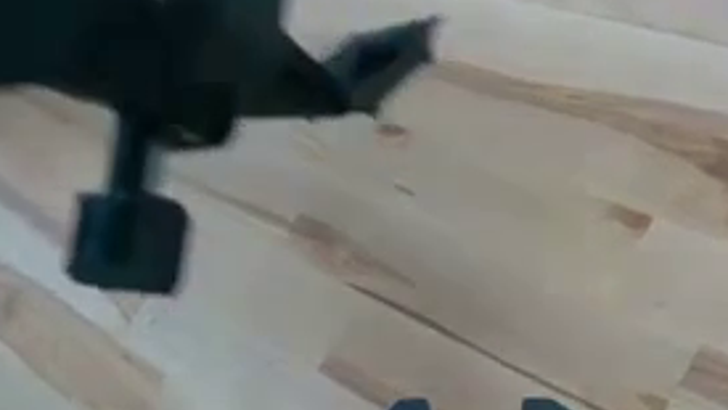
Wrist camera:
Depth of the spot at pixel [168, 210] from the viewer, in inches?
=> 11.8in.
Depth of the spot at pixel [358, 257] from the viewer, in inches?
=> 17.1in.
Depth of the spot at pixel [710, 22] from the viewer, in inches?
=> 15.8in.
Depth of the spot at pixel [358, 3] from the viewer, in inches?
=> 20.6in.
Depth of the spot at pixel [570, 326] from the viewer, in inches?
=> 14.3in.
